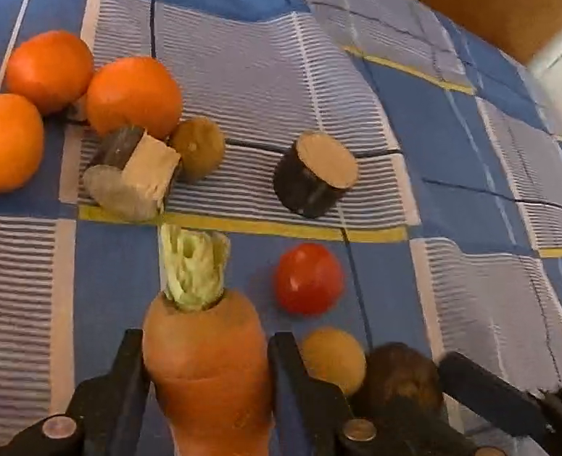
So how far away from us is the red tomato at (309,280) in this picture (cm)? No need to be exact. 18
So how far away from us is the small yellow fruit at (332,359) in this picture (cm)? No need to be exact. 16
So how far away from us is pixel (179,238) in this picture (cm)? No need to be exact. 10
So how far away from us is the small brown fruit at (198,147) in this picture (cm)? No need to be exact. 18
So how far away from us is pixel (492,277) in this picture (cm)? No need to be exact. 27
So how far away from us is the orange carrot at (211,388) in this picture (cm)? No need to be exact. 10
